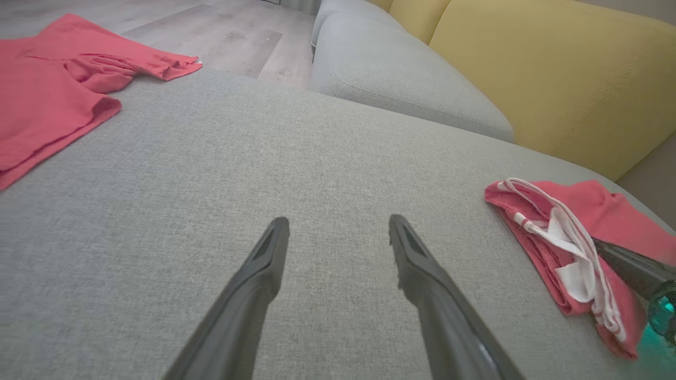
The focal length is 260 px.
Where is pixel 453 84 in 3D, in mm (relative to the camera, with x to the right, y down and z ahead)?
(351, -357, 774)

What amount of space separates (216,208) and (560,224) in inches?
11.47

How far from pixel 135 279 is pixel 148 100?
212 millimetres

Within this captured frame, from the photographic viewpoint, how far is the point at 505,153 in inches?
16.10

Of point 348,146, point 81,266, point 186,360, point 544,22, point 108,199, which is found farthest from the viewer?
point 544,22

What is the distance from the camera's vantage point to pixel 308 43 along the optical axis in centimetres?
208.7

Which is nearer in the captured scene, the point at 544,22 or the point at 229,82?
the point at 229,82

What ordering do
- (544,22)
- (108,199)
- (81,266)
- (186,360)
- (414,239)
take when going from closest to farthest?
(186,360), (414,239), (81,266), (108,199), (544,22)

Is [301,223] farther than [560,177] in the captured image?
No

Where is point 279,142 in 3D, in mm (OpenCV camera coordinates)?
(-59, -59, 259)

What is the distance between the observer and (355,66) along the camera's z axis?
25.77 inches

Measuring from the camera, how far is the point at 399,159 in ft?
0.963

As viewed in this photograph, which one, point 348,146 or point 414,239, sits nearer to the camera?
point 414,239

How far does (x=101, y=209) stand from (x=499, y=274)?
0.978 feet

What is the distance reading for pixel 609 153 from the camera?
0.647 meters

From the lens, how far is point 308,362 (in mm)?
140

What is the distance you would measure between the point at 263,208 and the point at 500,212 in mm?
239

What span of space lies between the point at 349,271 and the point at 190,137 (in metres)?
0.186

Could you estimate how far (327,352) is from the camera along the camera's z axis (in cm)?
14.5

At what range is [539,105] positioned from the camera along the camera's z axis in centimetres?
70.6

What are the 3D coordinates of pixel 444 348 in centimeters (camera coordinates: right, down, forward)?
(2.6, 3.5, 6.1)

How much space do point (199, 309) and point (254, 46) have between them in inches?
75.32

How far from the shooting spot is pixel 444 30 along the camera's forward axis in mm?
1315
